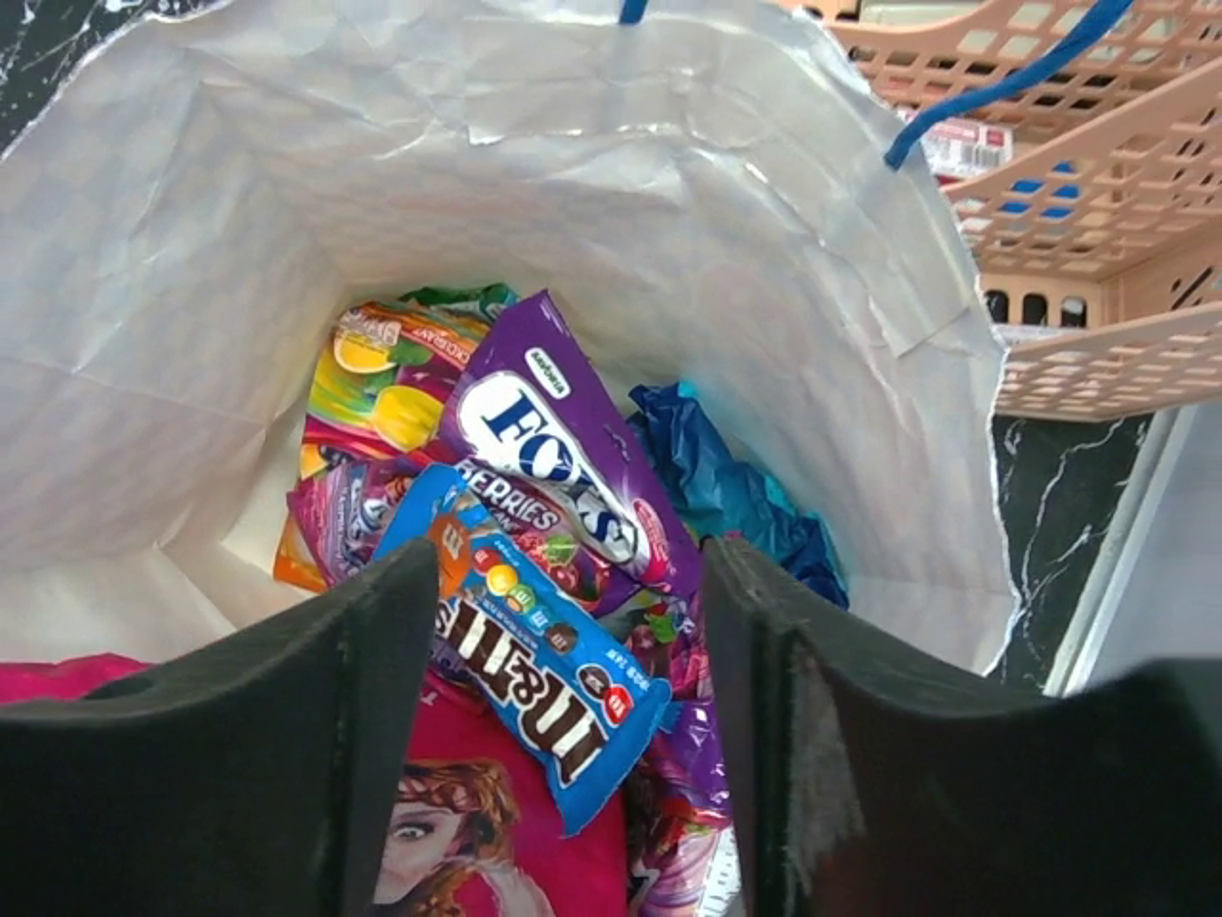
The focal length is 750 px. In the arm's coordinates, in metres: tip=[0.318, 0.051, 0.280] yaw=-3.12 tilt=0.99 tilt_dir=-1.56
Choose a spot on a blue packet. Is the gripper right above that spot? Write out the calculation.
Blue packet: at (545, 640)
Spot straight below the gripper: (573, 547)
Error right in the picture ≈ -0.009 m
Error up in the picture ≈ -0.031 m
Picture right, in the arm's axes = (cos(yaw), sin(yaw)) = (cos(-3.12), sin(-3.12)) = (-1.000, -0.022)
Picture up, in the arm's axes = (-sin(yaw), cos(yaw)) = (0.022, -1.000)
Move = error right × picture right + error up × picture up = -0.009 × (-1.000, -0.022) + (-0.031) × (0.022, -1.000) = (0.008, 0.031) m
Goal = tip + move = (0.318, 0.051) + (0.008, 0.031) = (0.326, 0.082) m
Distance to move = √(0.008² + 0.031²) = 0.032 m
Lined up (within 0.02 m)? 0.032 ≥ 0.02, so no
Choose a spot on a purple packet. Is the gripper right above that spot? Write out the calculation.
Purple packet: at (554, 449)
Spot straight below the gripper: (573, 547)
Error right in the picture ≈ -0.007 m
Error up in the picture ≈ 0.036 m
Picture right, in the arm's axes = (cos(yaw), sin(yaw)) = (cos(-3.12), sin(-3.12)) = (-1.000, -0.022)
Picture up, in the arm's axes = (-sin(yaw), cos(yaw)) = (0.022, -1.000)
Move = error right × picture right + error up × picture up = -0.007 × (-1.000, -0.022) + 0.036 × (0.022, -1.000) = (0.008, -0.036) m
Goal = tip + move = (0.318, 0.051) + (0.008, -0.036) = (0.326, 0.015) m
Distance to move = √(0.008² + (-0.036)²) = 0.037 m
Lined up (within 0.02 m)? 0.037 ≥ 0.02, so no
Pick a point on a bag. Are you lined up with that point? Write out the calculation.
Bag: at (230, 249)
Spot straight below the gripper: (573, 547)
Error right in the picture ≈ -0.104 m
Error up in the picture ≈ 0.089 m
Picture right, in the arm's axes = (cos(yaw), sin(yaw)) = (cos(-3.12), sin(-3.12)) = (-1.000, -0.022)
Picture up, in the arm's axes = (-sin(yaw), cos(yaw)) = (0.022, -1.000)
Move = error right × picture right + error up × picture up = -0.104 × (-1.000, -0.022) + 0.089 × (0.022, -1.000) = (0.106, -0.087) m
Goal = tip + move = (0.318, 0.051) + (0.106, -0.087) = (0.424, -0.036) m
Distance to move = √(0.106² + (-0.087)²) = 0.137 m
Lined up (within 0.02 m)? 0.137 ≥ 0.02, so no
